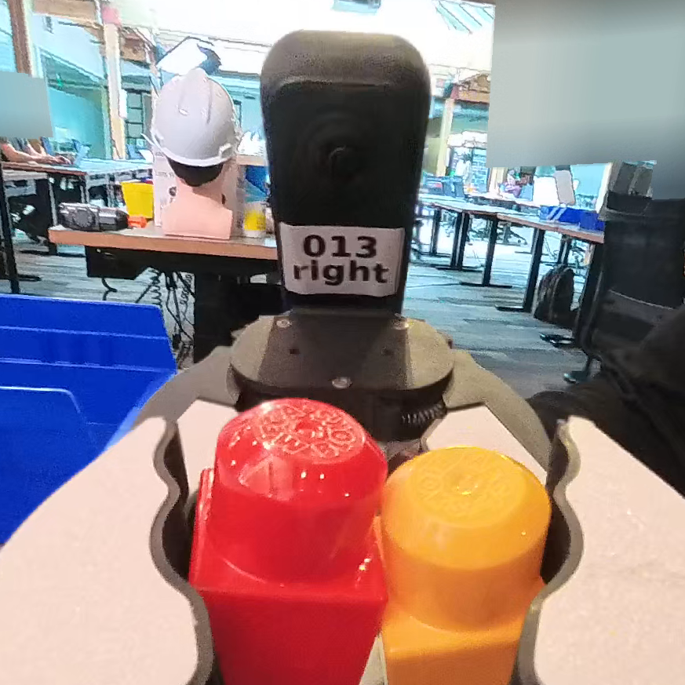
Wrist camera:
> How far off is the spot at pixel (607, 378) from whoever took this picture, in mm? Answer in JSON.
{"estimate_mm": 455}
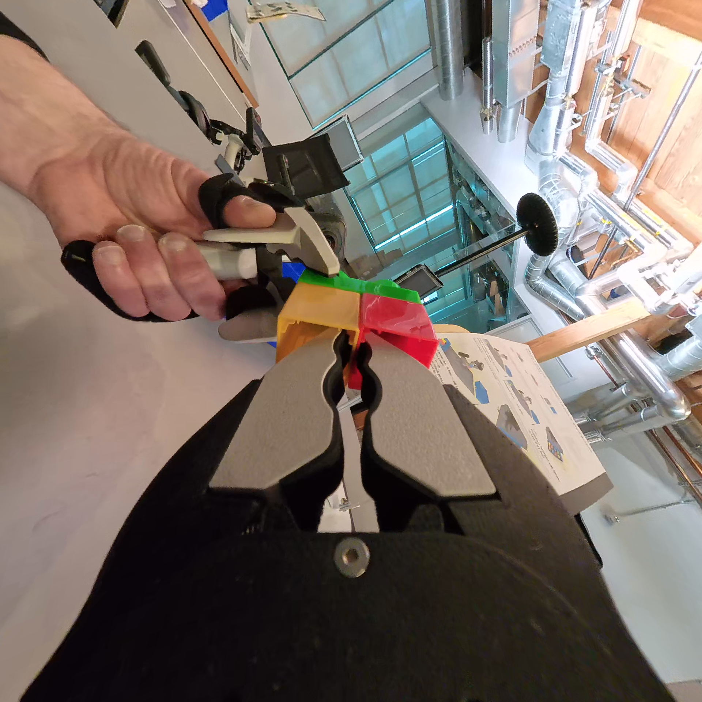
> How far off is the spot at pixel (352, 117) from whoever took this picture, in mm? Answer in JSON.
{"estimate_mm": 4703}
